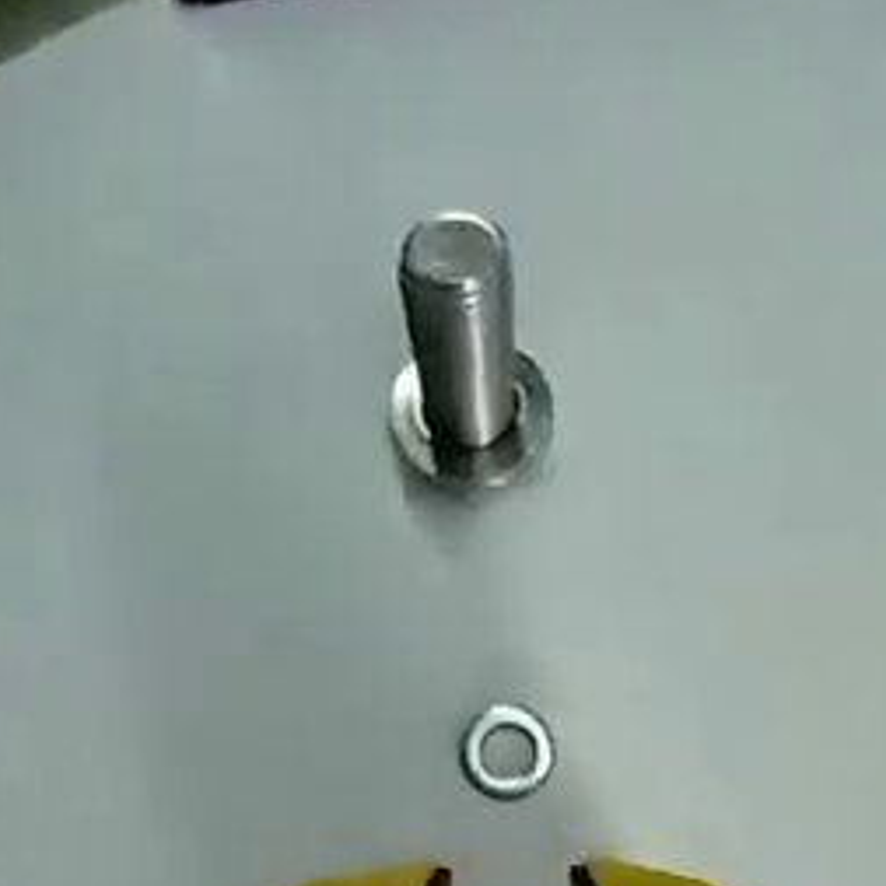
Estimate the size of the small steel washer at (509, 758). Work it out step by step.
Physical size ≈ 2.0 cm
Opposite edges: (509, 705), (509, 800)
Apparent size = 800 − 705 = 95 px
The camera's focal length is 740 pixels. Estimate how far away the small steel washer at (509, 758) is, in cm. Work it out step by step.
Distance = focal length × physical size ÷ apparent size = 740 × 2.0 ÷ 95 = 15.6 cm
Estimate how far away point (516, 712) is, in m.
0.153
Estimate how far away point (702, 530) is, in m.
0.167
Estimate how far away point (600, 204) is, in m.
0.209
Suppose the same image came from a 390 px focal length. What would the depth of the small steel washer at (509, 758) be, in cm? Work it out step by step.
Distance = focal length × physical size ÷ apparent size = 390 × 2.0 ÷ 95 = 8.2 cm
